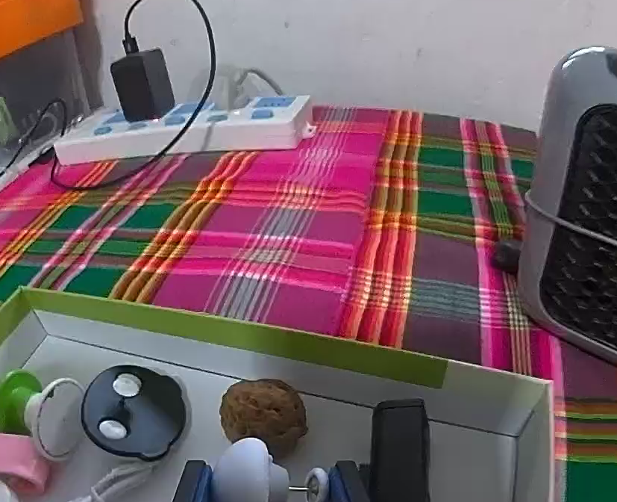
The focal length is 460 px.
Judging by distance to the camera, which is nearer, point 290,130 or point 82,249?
point 82,249

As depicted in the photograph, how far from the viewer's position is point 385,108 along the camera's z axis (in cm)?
44.5

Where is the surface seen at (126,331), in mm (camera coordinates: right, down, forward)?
(-81, 34, 191)

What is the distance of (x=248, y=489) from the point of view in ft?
0.312

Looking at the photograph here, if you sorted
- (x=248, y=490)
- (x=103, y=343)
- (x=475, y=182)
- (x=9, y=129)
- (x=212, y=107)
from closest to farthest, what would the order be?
(x=248, y=490) < (x=103, y=343) < (x=475, y=182) < (x=212, y=107) < (x=9, y=129)

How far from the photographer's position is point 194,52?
0.520m

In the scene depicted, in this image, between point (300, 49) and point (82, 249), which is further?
point (300, 49)

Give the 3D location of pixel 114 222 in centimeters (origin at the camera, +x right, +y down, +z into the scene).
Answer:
(-13.5, -2.4, 30.5)

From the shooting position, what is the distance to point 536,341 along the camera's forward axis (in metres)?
0.192

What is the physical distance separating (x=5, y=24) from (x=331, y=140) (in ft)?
1.253

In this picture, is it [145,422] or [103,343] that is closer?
[145,422]

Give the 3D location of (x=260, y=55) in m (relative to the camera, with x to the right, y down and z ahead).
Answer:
(-0.049, -0.230, 0.501)

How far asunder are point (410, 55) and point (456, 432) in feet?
1.318

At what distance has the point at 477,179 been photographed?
0.320m

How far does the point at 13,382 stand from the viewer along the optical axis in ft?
0.505

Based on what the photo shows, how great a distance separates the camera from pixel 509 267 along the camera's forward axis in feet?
0.761

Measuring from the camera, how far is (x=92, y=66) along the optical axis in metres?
0.572

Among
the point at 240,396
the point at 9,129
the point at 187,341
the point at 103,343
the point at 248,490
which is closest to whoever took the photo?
the point at 248,490

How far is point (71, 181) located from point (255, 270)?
0.823 feet

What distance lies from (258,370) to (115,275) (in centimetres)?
12.5

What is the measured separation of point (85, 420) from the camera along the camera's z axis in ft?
0.468

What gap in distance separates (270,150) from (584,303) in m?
0.273

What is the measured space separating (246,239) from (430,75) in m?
0.305
